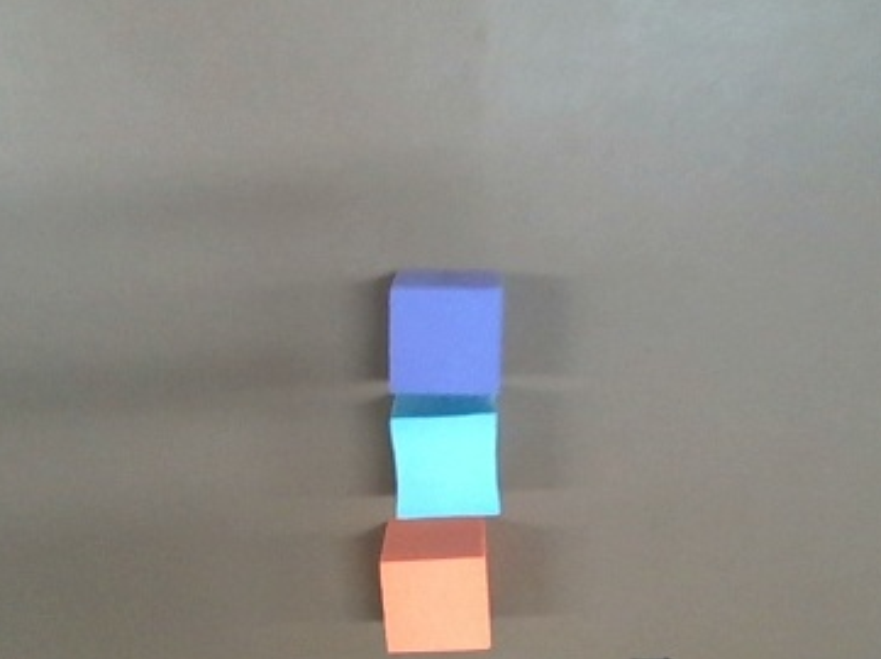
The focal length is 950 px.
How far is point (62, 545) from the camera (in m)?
0.624
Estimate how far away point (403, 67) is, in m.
0.536
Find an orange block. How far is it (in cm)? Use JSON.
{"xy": [433, 560], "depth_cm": 55.3}
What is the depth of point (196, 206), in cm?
56.3
